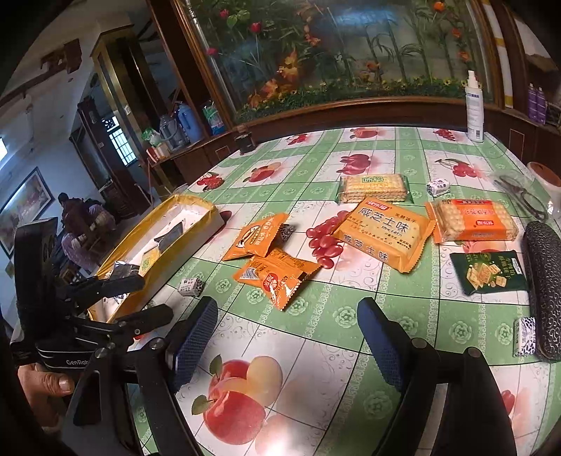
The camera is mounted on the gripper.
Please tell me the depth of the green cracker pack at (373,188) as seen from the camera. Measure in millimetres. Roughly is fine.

roughly 263 millimetres

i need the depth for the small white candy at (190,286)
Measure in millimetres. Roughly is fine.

roughly 243 millimetres

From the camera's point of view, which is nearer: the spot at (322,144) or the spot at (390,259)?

the spot at (390,259)

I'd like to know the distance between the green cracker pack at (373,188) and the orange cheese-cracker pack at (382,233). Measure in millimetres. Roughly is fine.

roughly 89 millimetres

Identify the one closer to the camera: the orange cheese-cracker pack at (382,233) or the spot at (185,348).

the spot at (185,348)

